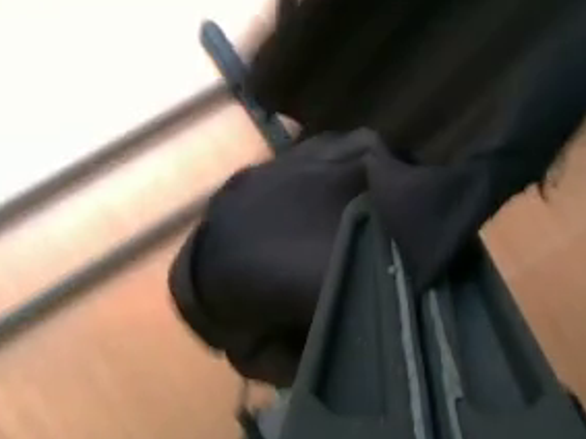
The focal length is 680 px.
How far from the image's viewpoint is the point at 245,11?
128.7cm

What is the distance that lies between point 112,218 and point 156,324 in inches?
7.61

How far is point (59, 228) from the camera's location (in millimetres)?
1156

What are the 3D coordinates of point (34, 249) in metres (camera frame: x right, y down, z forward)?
(-0.419, 0.050, 1.143)

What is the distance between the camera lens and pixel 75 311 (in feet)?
3.683

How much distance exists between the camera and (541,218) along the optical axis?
4.259 feet

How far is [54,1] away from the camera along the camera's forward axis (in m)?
1.251

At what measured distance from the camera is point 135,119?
121.5 centimetres

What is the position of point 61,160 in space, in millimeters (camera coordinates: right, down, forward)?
(-387, -99, 1182)

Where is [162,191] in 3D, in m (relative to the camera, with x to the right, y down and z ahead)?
(-0.220, -0.047, 1.189)

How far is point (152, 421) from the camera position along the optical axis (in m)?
1.095

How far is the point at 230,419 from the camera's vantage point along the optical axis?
111.1cm

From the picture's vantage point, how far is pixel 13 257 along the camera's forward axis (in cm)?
113.6
